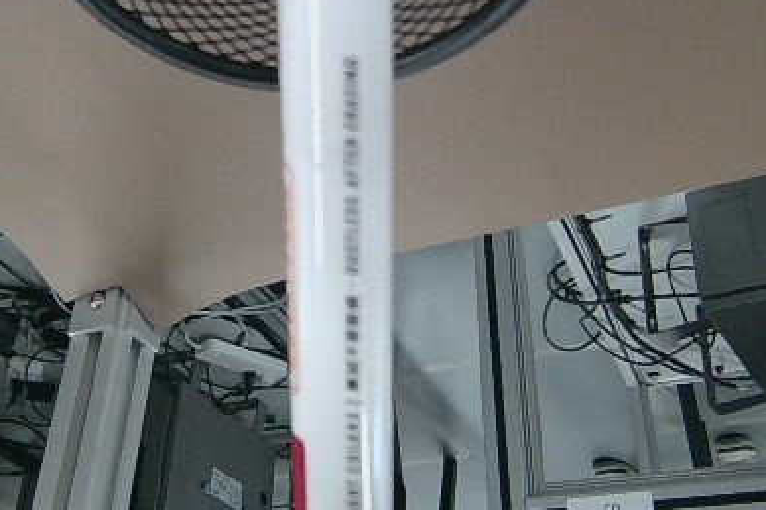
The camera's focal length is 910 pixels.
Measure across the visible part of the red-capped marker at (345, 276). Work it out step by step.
Actual size ≈ 1.3 cm
Edge pixels: (291, 277), (389, 276)
Size in pixels = √((389 - 291)² + (277 - 276)²) = 98 px
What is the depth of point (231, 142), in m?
0.363
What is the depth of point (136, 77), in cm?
33.6
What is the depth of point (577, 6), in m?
0.292
